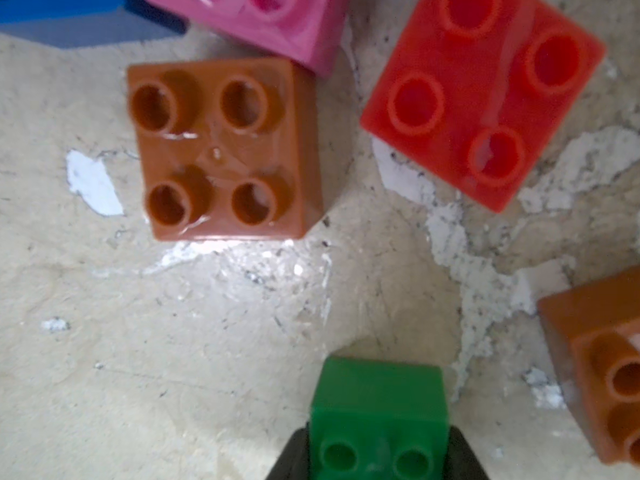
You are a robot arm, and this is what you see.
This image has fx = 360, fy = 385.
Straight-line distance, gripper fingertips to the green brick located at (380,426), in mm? 18 millimeters.
